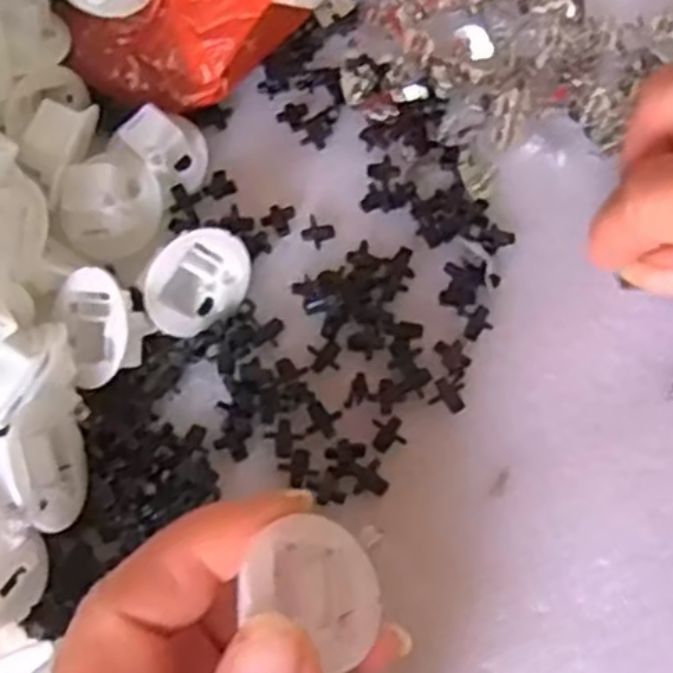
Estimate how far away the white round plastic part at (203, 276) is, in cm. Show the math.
Edge pixels: (193, 230), (193, 337)
Physical size ≈ 3.1 cm
Size in the image = 337 - 230 = 107 px
Focal length ≈ 930 px
Distance = focal length * physical size / size in the image = 930 * 3.1 / 107 = 26.9 cm
